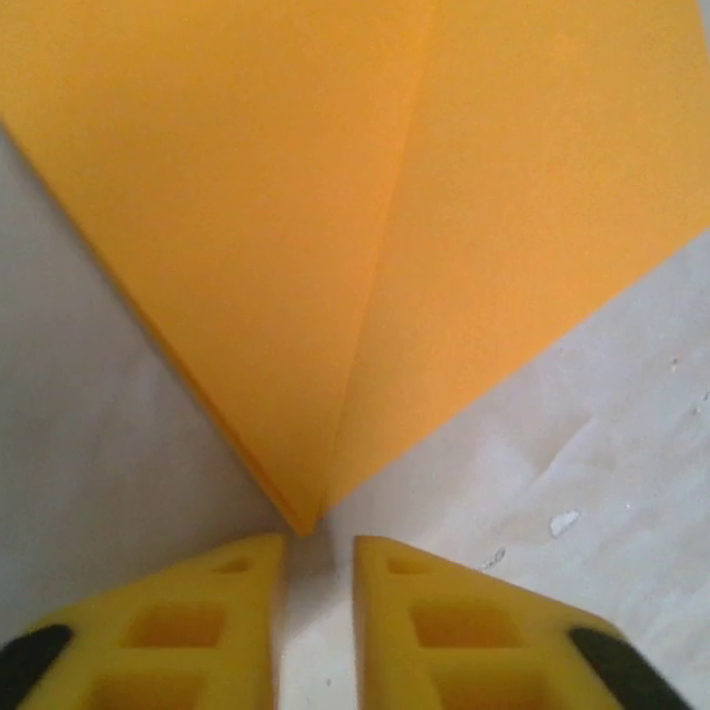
fingertip move to the orange sheet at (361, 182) (centimetres; count right and up and forward as positive) = 0.5, 5.5, 1.6
